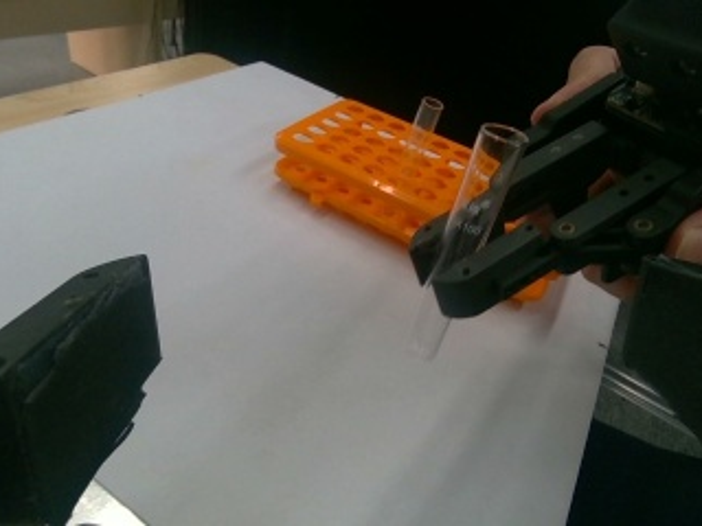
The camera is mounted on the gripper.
* **closer: the tube at x=477, y=209 or point x=44, y=84:** the tube at x=477, y=209
* **the orange rack at x=358, y=154 depth (from camera):** 0.38 metres
* **closer: point x=53, y=36 or point x=297, y=290:** point x=297, y=290
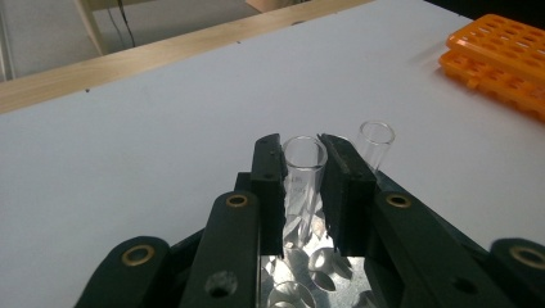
* **closer: point x=28, y=226 or the metal rack at x=321, y=270:** the metal rack at x=321, y=270
* **point x=336, y=35 depth (from camera):** 0.42 metres
* **closer: point x=472, y=36 or point x=71, y=256:** point x=71, y=256
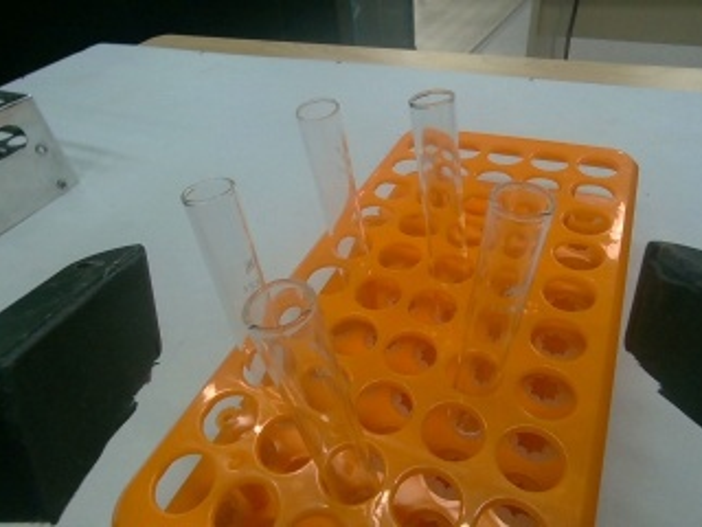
* **closer: point x=641, y=119 or the orange rack at x=599, y=275:** the orange rack at x=599, y=275
* **point x=200, y=396 depth (from camera):** 0.16 metres
* **closer: point x=73, y=466 or point x=483, y=407:** point x=73, y=466
